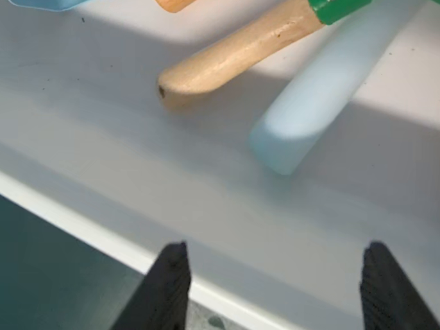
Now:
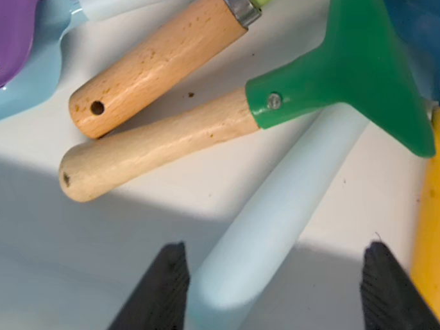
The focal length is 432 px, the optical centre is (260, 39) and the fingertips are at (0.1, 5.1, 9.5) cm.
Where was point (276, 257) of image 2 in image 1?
[334, 108]
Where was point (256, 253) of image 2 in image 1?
[313, 99]
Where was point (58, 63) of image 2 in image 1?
out of view
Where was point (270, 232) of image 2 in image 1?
[328, 82]
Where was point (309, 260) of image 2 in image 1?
[366, 119]
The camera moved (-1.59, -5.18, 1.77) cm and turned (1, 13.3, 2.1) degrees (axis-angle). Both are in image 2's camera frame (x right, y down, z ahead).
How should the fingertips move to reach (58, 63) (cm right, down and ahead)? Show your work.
In image 1: out of view, so can't triangulate
Estimated depth: about 19.2 cm
Right of the camera = (x - centre x) * depth / focal length = (58 - 260) * 19.2 / 432 = -9.0 cm
Down from the camera = (y - centre y) * depth / focal length = (63 - 39) * 19.2 / 432 = 1.1 cm
Offset = (right, down, depth) - fingertips = (-9.0, 1.1, 19.2) - (0.1, 5.1, 9.5) = (-9.1, -4.0, 9.7) cm
Between the fingers? no
